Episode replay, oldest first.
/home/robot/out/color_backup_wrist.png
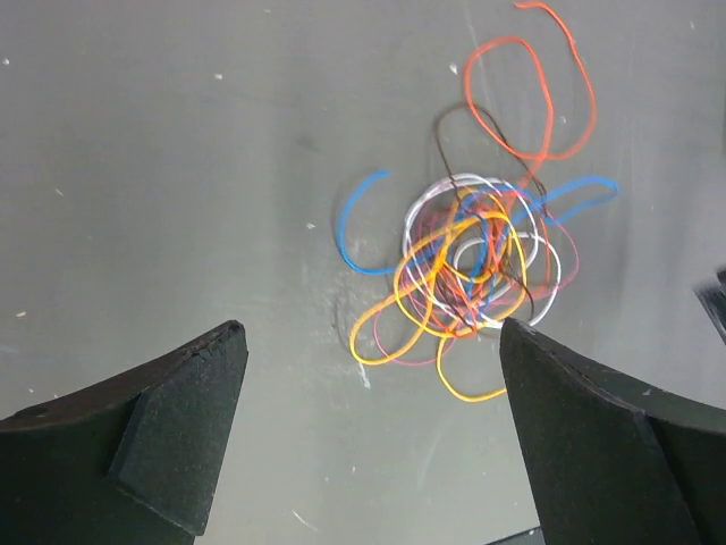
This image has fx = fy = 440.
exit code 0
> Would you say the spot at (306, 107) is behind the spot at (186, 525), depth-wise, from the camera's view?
Yes.
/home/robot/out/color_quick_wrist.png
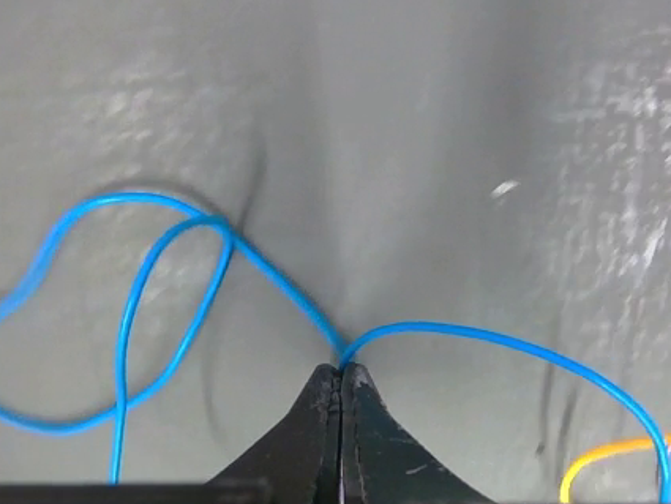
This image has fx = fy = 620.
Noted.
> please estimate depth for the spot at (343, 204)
Approximately 13.8 cm.
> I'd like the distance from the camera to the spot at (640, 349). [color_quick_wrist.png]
Approximately 14.5 cm.
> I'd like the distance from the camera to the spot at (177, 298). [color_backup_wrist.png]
Approximately 27.2 cm.
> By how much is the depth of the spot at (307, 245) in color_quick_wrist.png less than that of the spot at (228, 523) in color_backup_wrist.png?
15.9 cm.
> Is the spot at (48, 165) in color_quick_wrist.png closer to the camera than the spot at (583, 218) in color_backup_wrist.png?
Yes.
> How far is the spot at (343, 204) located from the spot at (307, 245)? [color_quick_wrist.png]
Approximately 1.3 cm.
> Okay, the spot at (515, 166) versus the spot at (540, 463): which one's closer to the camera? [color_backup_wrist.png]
The spot at (540, 463).
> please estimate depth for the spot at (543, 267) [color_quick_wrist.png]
Approximately 13.9 cm.
